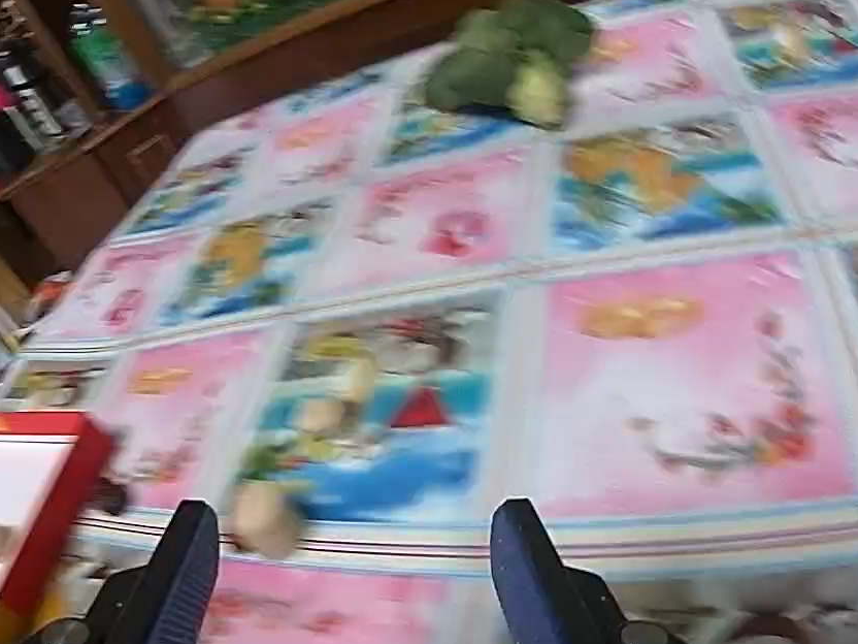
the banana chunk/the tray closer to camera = The banana chunk.
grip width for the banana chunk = 3.0 centimetres.
